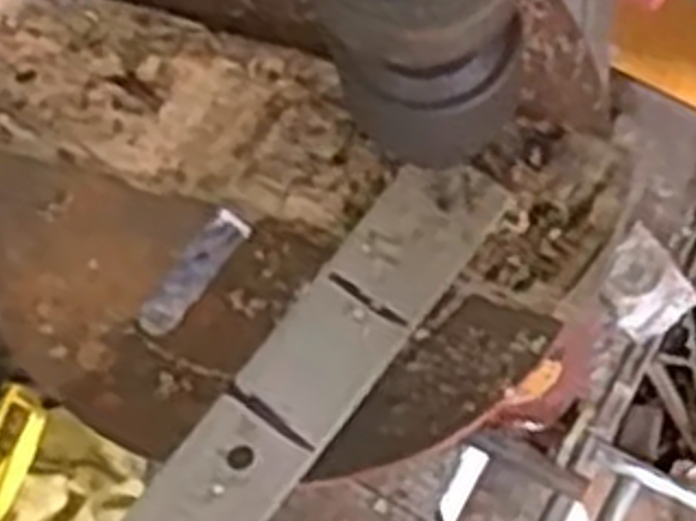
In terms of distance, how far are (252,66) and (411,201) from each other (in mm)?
80

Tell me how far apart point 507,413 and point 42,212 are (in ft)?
1.414

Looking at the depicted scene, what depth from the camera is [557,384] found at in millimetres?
932

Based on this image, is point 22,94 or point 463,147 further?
point 22,94

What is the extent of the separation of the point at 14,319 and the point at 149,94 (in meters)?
0.099

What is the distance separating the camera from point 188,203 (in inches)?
22.82

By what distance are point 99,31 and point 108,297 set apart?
0.101 m

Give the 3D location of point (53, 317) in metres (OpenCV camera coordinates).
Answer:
(-0.111, 0.022, 0.575)

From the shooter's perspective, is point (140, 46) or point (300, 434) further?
point (140, 46)

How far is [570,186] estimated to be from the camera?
53.2cm

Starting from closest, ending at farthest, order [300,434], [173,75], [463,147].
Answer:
[463,147] → [300,434] → [173,75]

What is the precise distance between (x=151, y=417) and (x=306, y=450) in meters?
0.077

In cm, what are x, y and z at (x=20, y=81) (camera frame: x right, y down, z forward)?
(-12.3, -6.7, 57.3)

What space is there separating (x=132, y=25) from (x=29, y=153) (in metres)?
0.062

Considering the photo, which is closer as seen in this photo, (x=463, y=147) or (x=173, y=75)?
(x=463, y=147)

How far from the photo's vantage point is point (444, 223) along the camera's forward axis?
1.743ft

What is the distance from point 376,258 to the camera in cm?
52.9

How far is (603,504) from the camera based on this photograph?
1274 mm

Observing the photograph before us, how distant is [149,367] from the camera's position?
568 mm

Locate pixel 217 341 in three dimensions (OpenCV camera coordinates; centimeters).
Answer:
(-4.9, 3.1, 57.2)

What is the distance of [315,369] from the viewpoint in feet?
1.702

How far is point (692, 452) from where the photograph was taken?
0.956m

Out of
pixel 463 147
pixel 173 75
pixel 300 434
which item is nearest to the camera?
pixel 463 147
